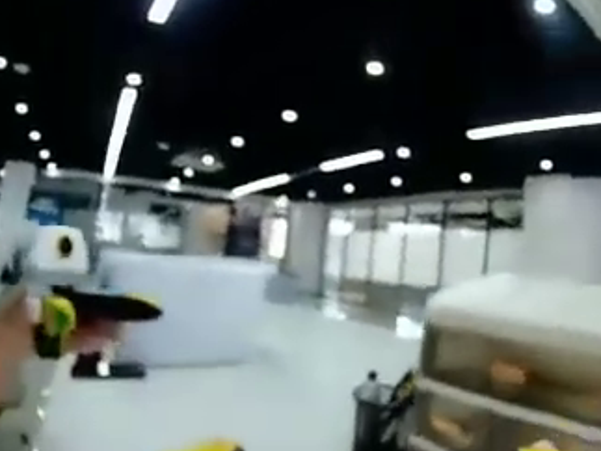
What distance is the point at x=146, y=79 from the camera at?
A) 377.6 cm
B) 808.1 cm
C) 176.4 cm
A
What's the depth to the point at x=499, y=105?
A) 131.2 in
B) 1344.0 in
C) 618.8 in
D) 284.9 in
A
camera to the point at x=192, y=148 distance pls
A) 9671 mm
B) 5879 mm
B
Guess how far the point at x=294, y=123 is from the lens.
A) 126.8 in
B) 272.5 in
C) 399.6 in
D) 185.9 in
D
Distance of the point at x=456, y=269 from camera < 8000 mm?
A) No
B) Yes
B
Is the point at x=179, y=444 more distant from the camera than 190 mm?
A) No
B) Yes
B
